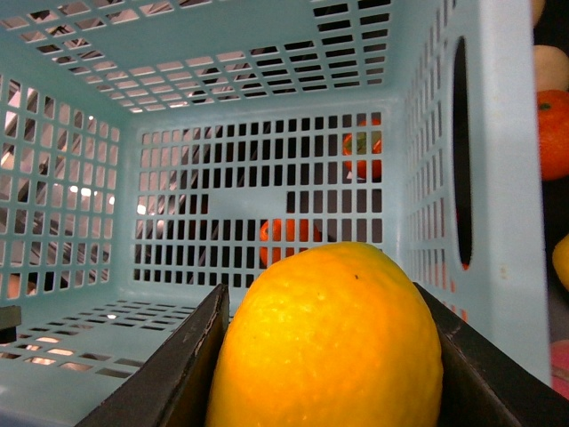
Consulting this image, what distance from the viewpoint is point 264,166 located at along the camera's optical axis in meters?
0.372

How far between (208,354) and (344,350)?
1.18 inches

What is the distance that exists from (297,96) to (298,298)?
313mm

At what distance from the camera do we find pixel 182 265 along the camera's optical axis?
37.9 cm

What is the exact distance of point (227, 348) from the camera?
2.96 inches

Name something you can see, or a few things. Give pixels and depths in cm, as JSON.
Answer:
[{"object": "pale blue basket", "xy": [268, 178], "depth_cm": 37.2}, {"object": "yellow lemon", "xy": [329, 338], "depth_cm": 6.4}]

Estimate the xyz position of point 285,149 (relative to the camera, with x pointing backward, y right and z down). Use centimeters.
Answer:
(-36.4, 0.1, -7.0)

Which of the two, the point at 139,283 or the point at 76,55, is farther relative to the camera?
the point at 139,283

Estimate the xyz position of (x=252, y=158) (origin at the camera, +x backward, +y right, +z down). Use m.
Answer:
(-0.383, -0.034, -0.064)

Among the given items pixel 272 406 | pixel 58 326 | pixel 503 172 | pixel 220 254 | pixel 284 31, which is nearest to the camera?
pixel 272 406

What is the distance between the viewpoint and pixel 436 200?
0.213 meters

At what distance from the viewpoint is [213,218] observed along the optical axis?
0.377 m

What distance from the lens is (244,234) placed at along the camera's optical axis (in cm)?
36.5

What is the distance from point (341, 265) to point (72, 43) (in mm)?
330

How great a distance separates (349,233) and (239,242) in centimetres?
11.2

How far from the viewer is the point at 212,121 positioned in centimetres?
38.9

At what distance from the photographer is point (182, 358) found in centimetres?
6.8

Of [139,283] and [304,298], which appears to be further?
[139,283]
